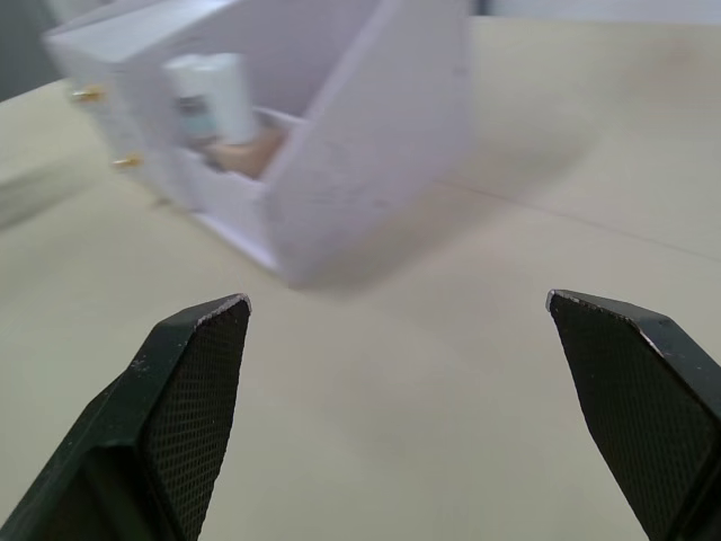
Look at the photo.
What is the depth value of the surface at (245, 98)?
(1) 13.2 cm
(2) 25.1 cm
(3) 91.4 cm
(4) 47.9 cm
2
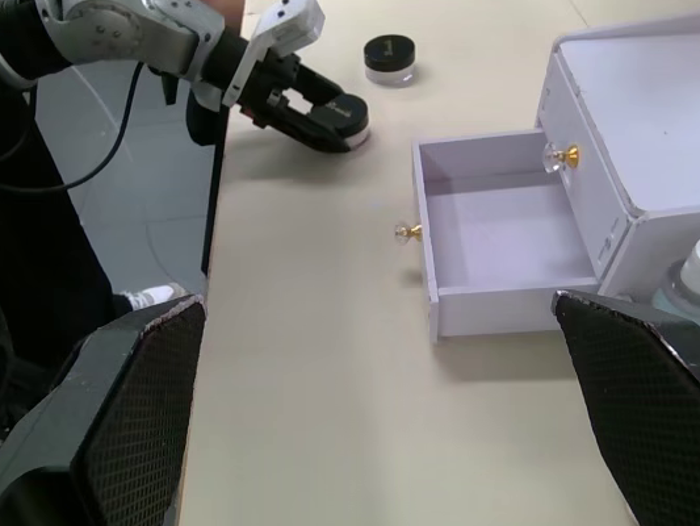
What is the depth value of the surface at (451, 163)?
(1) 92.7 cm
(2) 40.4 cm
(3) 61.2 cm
2
